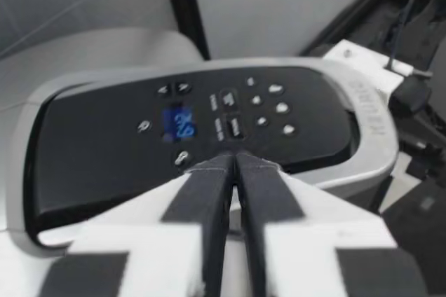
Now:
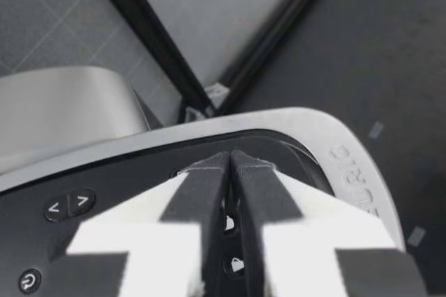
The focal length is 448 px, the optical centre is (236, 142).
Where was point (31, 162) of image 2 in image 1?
[139, 72]
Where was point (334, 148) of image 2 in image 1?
[352, 82]
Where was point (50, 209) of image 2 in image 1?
[158, 91]
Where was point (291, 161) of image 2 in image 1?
[324, 83]
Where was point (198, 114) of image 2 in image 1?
hidden
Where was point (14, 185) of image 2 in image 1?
[129, 80]
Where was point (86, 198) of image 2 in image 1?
[185, 87]
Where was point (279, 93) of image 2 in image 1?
hidden
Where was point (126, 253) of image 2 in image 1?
on the gripper
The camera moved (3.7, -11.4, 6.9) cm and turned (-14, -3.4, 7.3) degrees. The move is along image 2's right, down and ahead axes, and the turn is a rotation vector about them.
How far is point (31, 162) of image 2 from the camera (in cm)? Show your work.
Match in image 1: (139, 72)
Lens distortion: small
Corrected for the turn = (139, 72) rotated by (14, 3.4, -7.3) degrees = (145, -33)
Disparity in y = -33 - 162 = -195 px
Pixels from centre = -33 - 142 = -175 px
Depth = (focal length * move down - pixels from centre * move ahead) / disparity = (448 * (-11.4) - (-175) * 6.9) / (-195) = (-5107.2 - (-1207.5)) / (-195) = -3899.7 / (-195) = 20.0 cm
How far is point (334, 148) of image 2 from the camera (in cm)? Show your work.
Match in image 1: (352, 82)
Lens distortion: small
Corrected for the turn = (352, 82) rotated by (14, 3.4, -7.3) degrees = (374, -55)
Disparity in y = -55 - 148 = -203 px
Pixels from centre = -55 - 142 = -197 px
Depth = (focal length * move down - pixels from centre * move ahead) / disparity = (448 * (-11.4) - (-197) * 6.9) / (-203) = (-5107.2 - (-1359.3)) / (-203) = -3747.9 / (-203) = 18.5 cm
